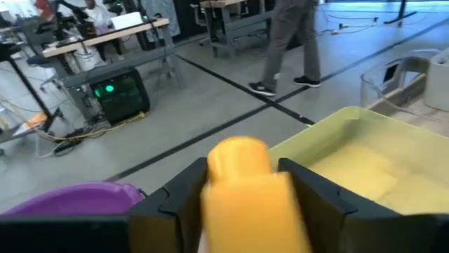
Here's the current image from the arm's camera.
Input: Figure out the distance from the fingertips to the small yellow brick near (247, 193). Use inches.
Output: 1.5 inches
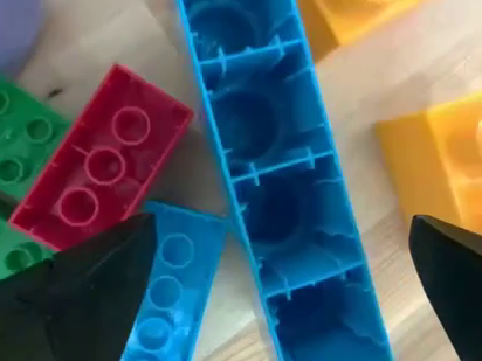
Input: Figure out the distance from the fingertips to the red brick near (103, 157). Use inches.
Output: 2.7 inches
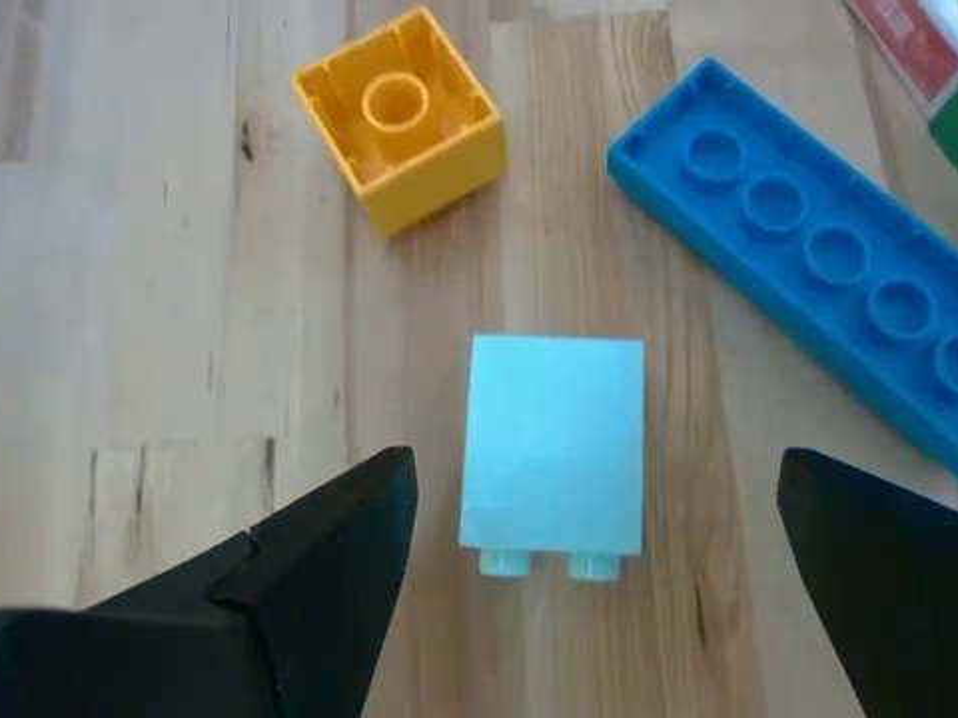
Input: Figure out the distance from the fingertips to the long blue brick near (841, 294). Use inches.
Output: 2.4 inches
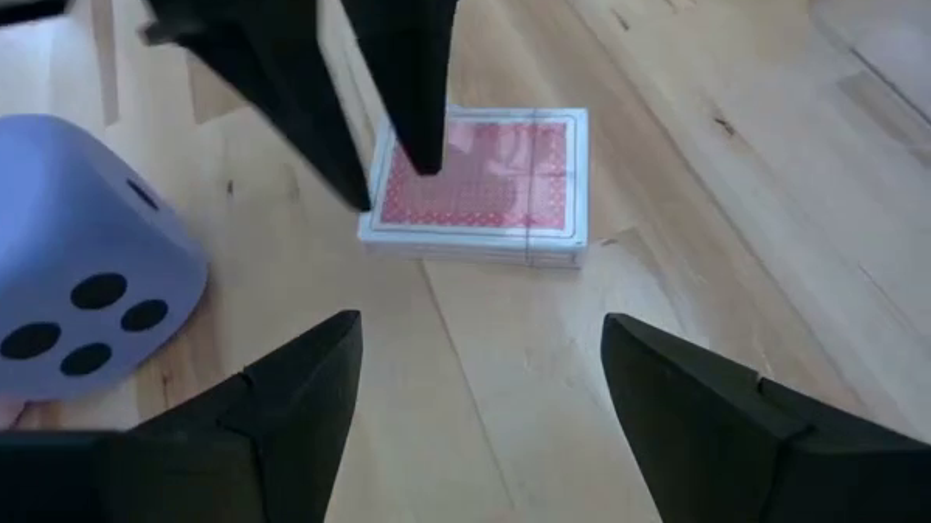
Input: Figure out the distance from the fingertips to the purple die near (48, 259). Use inches.
Output: 5.6 inches
